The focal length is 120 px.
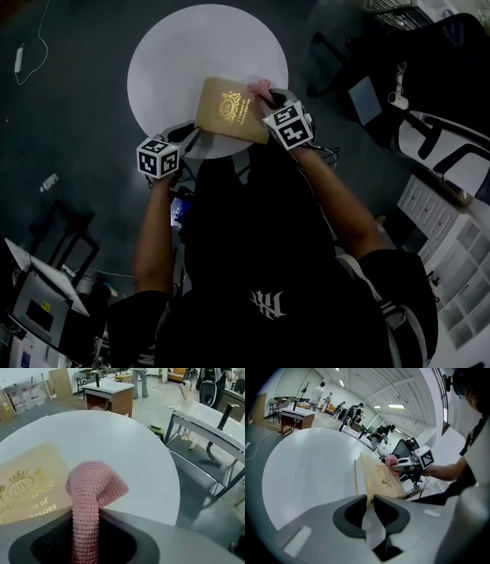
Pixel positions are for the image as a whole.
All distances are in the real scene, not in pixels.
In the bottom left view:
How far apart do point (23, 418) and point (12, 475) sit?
2741 mm

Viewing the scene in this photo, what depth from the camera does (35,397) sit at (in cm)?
205.7

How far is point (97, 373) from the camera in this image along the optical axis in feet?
3.742

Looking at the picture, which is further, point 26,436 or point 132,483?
point 26,436

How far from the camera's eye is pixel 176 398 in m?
3.255

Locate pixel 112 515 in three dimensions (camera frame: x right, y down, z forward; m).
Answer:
(-0.006, 0.034, 0.080)

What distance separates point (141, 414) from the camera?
7.854 ft

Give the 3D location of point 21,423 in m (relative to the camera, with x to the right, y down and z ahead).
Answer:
(-1.967, -0.828, 1.632)

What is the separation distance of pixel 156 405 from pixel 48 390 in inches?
114.93

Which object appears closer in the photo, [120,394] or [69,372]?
[120,394]

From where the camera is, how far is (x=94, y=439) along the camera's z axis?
10.74 inches

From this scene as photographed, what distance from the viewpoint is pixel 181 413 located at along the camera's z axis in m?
0.790

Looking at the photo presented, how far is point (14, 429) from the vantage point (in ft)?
4.900

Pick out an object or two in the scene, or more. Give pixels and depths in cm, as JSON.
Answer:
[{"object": "book", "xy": [21, 492], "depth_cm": 11.3}, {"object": "cloth", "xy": [90, 489], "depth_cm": 8.4}]

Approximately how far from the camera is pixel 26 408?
199.8 cm

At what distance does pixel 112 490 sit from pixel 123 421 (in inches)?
10.73

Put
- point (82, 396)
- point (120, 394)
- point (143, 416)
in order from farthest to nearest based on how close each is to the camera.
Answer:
point (82, 396)
point (143, 416)
point (120, 394)

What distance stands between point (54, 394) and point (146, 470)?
3.876 m
